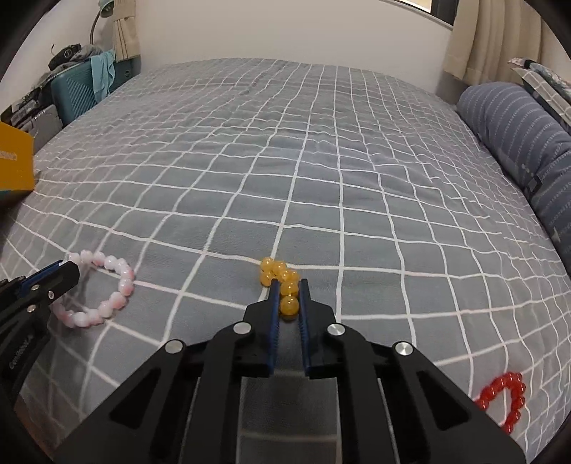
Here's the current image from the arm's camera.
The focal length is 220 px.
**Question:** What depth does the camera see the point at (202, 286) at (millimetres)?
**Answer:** The point at (202, 286) is at a depth of 131 millimetres.

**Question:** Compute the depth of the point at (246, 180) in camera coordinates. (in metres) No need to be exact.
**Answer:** The camera is separated from the point at (246, 180) by 0.22 metres.

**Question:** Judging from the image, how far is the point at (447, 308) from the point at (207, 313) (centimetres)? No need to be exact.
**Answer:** Measured in 3D, the distance from the point at (447, 308) to the point at (207, 313) is 17 centimetres.

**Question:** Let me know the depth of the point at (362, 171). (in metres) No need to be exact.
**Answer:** From the lens, the point at (362, 171) is about 0.26 metres away.

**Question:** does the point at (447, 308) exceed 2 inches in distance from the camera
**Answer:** yes

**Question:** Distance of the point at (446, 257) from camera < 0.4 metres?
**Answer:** yes

